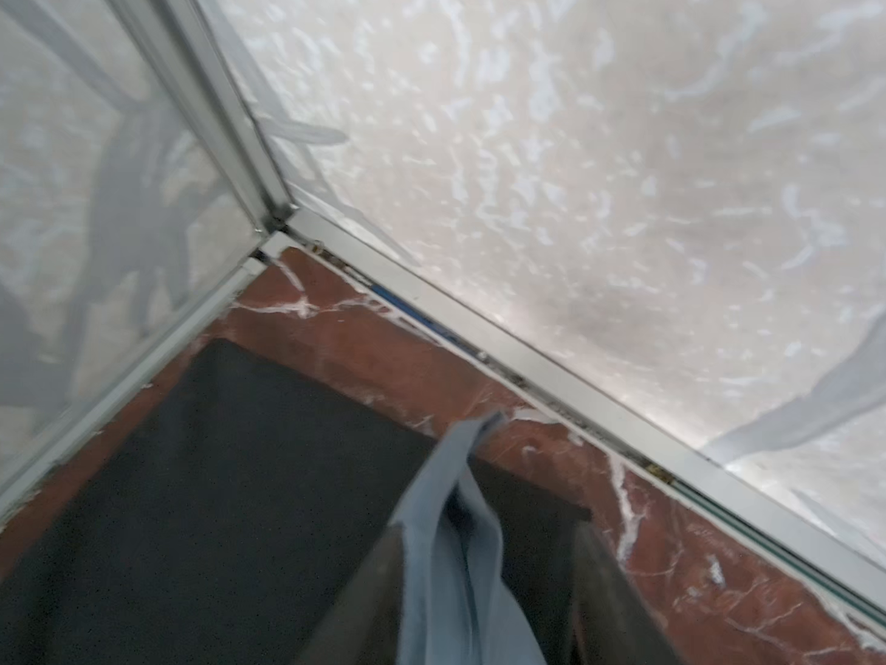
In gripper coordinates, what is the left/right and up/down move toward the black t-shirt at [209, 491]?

Left: 14.2 centimetres / down: 8.2 centimetres.

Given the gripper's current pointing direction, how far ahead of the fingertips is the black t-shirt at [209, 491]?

9.2 centimetres.

